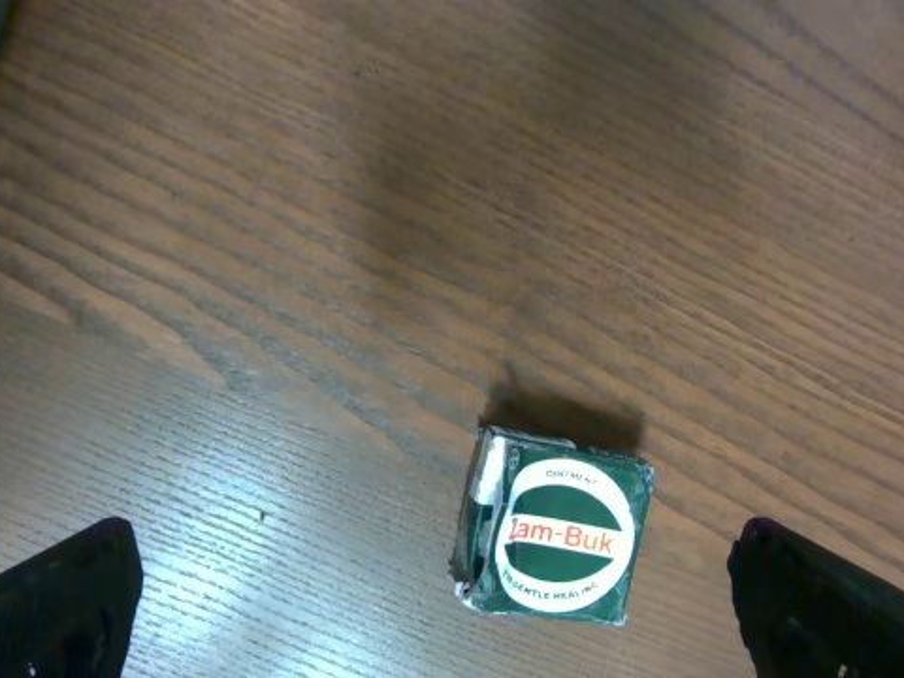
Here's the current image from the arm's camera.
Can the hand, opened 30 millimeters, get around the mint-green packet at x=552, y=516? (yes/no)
No.
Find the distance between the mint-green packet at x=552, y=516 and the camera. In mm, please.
216 millimeters.
